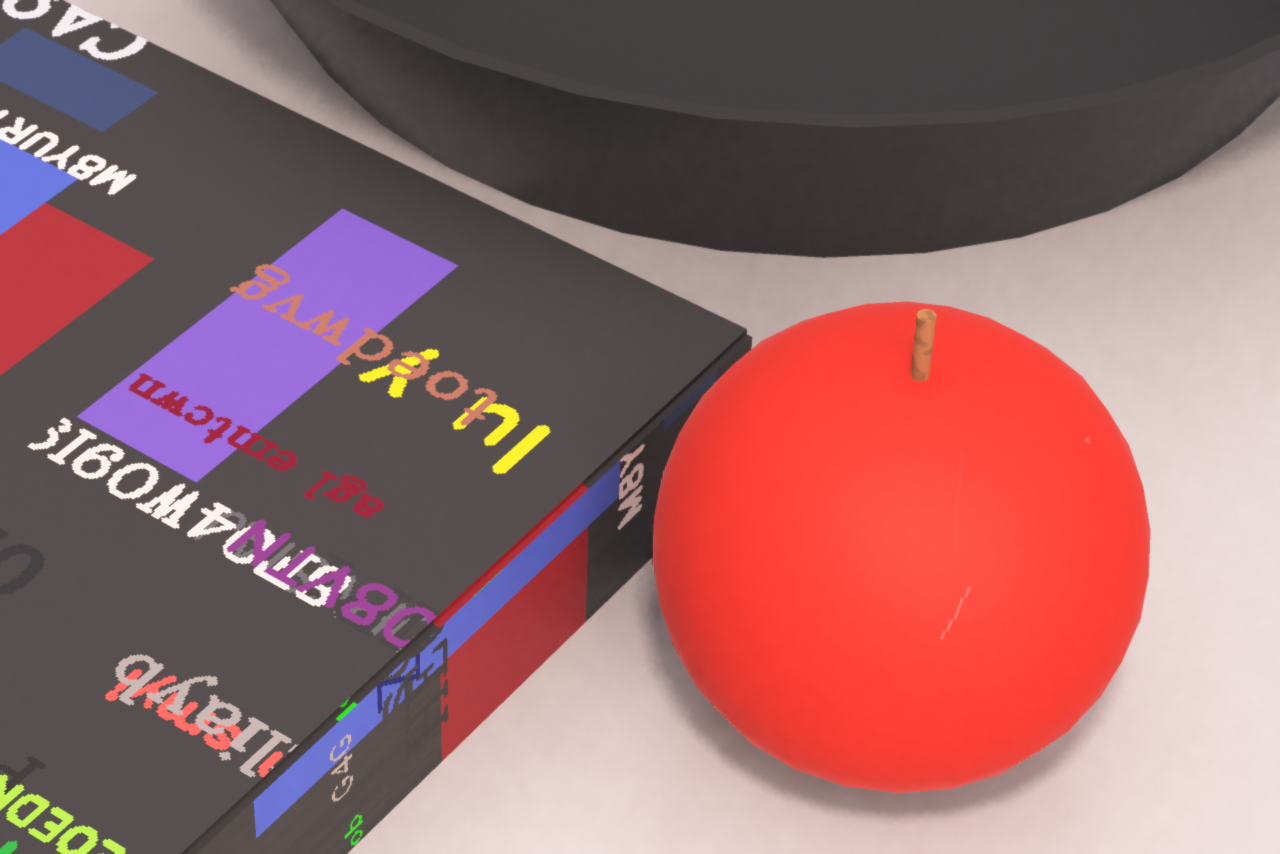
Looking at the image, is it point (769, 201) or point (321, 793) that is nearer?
point (321, 793)

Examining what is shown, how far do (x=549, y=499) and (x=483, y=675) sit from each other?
0.026 m

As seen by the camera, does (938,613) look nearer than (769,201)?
Yes

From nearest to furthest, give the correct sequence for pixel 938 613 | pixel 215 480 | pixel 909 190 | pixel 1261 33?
1. pixel 938 613
2. pixel 215 480
3. pixel 909 190
4. pixel 1261 33

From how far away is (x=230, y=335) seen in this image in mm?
484

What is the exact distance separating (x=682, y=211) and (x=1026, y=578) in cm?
13.1

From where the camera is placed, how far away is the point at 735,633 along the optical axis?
0.429 meters

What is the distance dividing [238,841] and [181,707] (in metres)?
0.020

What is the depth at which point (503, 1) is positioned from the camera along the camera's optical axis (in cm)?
58.8

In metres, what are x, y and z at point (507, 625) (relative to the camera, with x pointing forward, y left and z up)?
(0.460, 0.018, -0.027)

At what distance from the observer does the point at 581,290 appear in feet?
1.620

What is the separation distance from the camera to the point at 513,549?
0.454 m

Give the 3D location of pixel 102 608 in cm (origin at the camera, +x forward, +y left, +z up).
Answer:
(44.3, 7.1, -2.4)

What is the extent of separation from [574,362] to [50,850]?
0.370 feet

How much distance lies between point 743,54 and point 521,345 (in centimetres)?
11.4

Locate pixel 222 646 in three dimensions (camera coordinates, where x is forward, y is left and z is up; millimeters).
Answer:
(438, 55, -29)

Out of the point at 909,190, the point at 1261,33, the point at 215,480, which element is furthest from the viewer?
the point at 1261,33

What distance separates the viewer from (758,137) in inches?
19.77

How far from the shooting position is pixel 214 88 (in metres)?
0.527

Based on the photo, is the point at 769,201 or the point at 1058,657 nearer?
the point at 1058,657

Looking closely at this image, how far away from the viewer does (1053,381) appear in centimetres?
43.7

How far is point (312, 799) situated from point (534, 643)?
0.162ft

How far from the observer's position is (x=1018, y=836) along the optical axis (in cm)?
45.4
